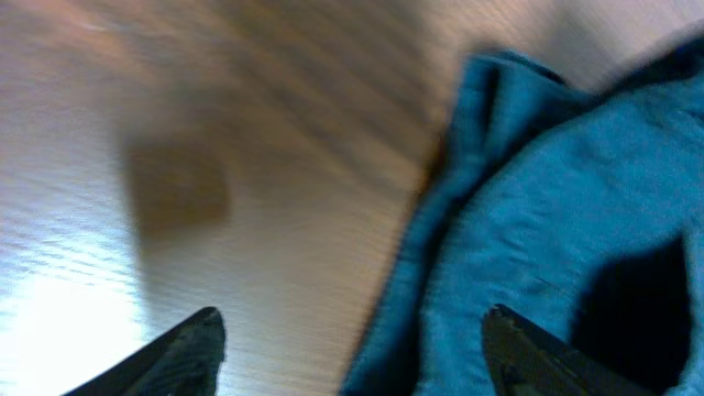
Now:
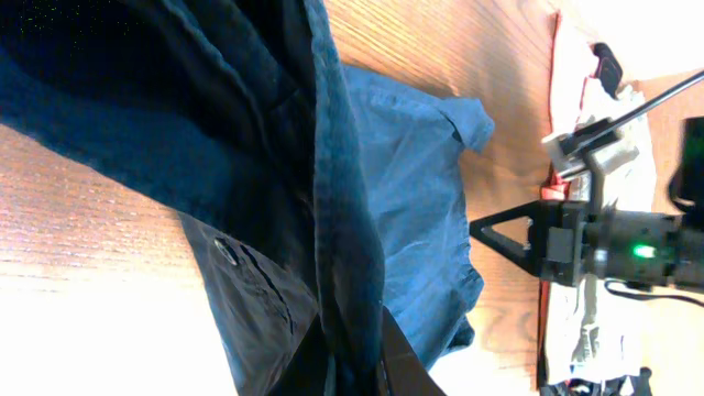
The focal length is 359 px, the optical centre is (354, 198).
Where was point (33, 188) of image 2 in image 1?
[242, 380]
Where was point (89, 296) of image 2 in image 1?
out of view
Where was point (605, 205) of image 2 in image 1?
out of view
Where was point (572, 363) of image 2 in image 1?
out of view
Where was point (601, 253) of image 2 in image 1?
out of view
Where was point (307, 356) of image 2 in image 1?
on the gripper
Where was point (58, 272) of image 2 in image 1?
out of view
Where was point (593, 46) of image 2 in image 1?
out of view
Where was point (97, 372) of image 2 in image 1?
out of view
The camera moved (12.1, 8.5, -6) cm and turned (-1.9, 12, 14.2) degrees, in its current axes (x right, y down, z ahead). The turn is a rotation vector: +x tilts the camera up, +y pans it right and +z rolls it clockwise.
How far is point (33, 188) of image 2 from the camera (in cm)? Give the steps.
In image 1: (242, 380)
Lens distortion: small
Corrected for the turn = (242, 380) rotated by (1.9, -12, -14.2) degrees = (208, 411)
Disparity in y = 411 - 188 = 223 px
Pixels from centre = 411 - 198 = 213 px
Depth = (focal length * move down - pixels from centre * move ahead) / disparity = (359 * 8.5 - 213 * (-6)) / 223 = (3051.5 - (-1278)) / 223 = 4329.5 / 223 = 19.4 cm
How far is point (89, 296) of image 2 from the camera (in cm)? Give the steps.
In image 1: out of view, so can't triangulate
Depth ~ 20.9 cm
